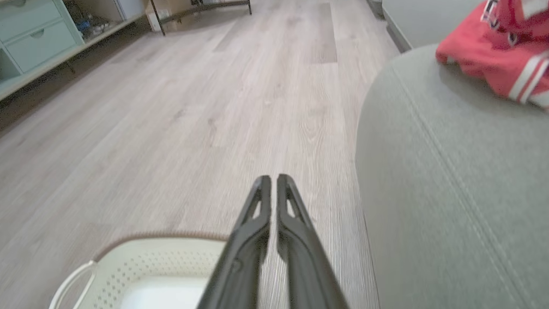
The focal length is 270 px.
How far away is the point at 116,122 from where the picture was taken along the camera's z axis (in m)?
1.159

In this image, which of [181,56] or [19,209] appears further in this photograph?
[181,56]

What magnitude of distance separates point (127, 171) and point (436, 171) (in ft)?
2.925

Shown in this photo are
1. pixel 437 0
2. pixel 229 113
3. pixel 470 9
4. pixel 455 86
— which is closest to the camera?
pixel 455 86

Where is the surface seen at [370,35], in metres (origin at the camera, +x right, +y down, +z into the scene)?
(0.540, -0.661, 1.496)

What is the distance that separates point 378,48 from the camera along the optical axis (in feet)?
4.402

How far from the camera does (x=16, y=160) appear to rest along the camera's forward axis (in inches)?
41.81

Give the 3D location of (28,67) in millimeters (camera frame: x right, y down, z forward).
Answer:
(-1229, -431, 1305)

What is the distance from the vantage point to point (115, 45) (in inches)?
85.29

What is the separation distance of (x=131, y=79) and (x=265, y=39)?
0.837 m

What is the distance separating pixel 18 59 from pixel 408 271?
1.776m

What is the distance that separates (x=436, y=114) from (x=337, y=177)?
43.7cm

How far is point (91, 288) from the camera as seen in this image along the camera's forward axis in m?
0.451

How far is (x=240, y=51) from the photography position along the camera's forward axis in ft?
5.263

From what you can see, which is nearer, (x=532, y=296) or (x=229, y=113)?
(x=532, y=296)

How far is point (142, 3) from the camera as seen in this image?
2.097 metres

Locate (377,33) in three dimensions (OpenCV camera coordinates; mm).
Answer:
(577, -674, 1497)

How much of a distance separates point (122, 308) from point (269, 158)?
0.503 meters

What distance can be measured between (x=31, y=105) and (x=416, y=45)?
6.370 ft

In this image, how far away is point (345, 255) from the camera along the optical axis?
0.579m

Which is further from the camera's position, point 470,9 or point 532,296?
point 470,9

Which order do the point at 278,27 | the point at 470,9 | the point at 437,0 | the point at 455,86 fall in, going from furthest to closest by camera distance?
the point at 278,27 → the point at 437,0 → the point at 470,9 → the point at 455,86

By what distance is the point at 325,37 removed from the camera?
157.2 centimetres
